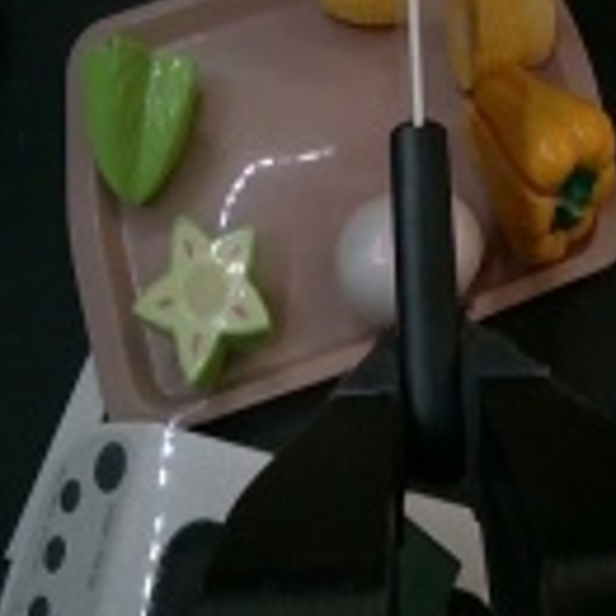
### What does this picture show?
A black gripper holds a dark handle over a pinkish tray of toy fruit and vegetables, with a white round object also on the tray.

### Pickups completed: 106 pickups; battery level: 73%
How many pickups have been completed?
106 pickups have been completed.

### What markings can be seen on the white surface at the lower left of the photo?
It has a row of dark round spots.

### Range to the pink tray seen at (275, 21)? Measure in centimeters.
approx. 29.7 cm

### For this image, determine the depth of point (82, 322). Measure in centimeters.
approx. 27.6 cm

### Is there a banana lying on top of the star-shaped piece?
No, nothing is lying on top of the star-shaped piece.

